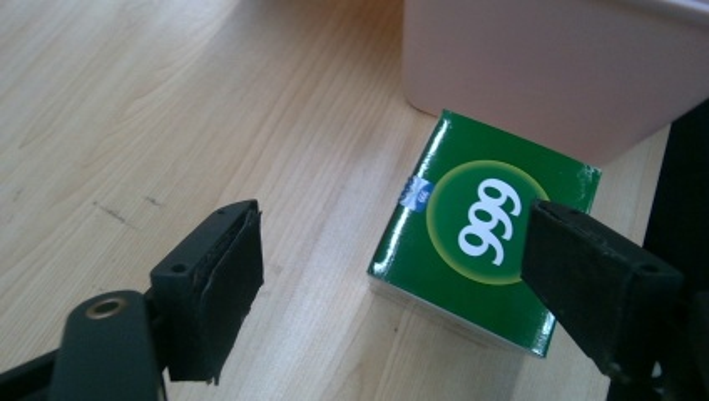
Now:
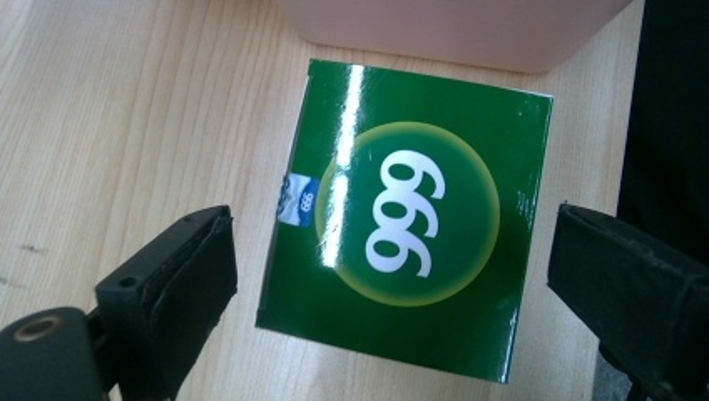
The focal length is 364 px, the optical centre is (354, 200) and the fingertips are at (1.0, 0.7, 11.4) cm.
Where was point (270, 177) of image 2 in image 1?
[358, 194]
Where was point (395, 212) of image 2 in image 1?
[483, 217]
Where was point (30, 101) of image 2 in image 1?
[191, 96]
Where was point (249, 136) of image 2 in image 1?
[350, 161]
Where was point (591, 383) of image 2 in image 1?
out of view
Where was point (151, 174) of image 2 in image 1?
[265, 169]
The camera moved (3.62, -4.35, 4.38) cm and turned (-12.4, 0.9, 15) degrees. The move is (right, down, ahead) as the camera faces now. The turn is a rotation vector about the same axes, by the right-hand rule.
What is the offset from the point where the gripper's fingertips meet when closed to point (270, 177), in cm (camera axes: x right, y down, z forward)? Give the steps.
Match in image 1: (358, 194)
Lens distortion: small
Without the rotation = (358, 194) rotated by (12.4, -0.9, -15) degrees = (340, 114)
Shift in x = 340 - 270 = 70 px
Pixels from centre = 340 - 354 = -14 px
Depth = (focal length * move right - pixels from centre * move ahead) / shift = (364 * 3.62 - (-14) * 4.38) / 70 = (1317.68 - (-61.32)) / 70 = 1379 / 70 = 19.7 cm
Right of the camera = (x - centre x) * depth / focal length = (270 - 354) * 19.7 / 364 = -4.5 cm
Down from the camera = (y - centre y) * depth / focal length = (177 - 200) * 19.7 / 364 = -1.2 cm
From the fingertips = (right, down, depth) - fingertips = (-4.5, -1.2, 19.7) - (1.0, 0.7, 11.4) = (-5.5, -1.9, 8.3) cm
If I closed now, would that point be between the fingertips? no
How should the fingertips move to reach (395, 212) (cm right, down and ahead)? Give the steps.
Match in image 1: (483, 217)
Lens distortion: small
Without the rotation = (483, 217) rotated by (12.4, -0.9, -15) degrees = (469, 104)
Shift in y = 104 - 212 = -108 px
Pixels from centre = 104 - 200 = -96 px
Depth = (focal length * move down - pixels from centre * move ahead) / shift = (364 * (-4.35) - (-96) * 4.38) / (-108) = (-1583.4 - (-420.48)) / (-108) = -1162.92 / (-108) = 10.8 cm
Right of the camera = (x - centre x) * depth / focal length = (395 - 354) * 10.8 / 364 = 1.2 cm
Down from the camera = (y - centre y) * depth / focal length = (212 - 200) * 10.8 / 364 = 0.4 cm
From the fingertips = (right, down, depth) - fingertips = (1.2, 0.4, 10.8) - (1.0, 0.7, 11.4) = (0.2, -0.3, -0.6) cm
If I closed now, would that point be between the fingertips? yes
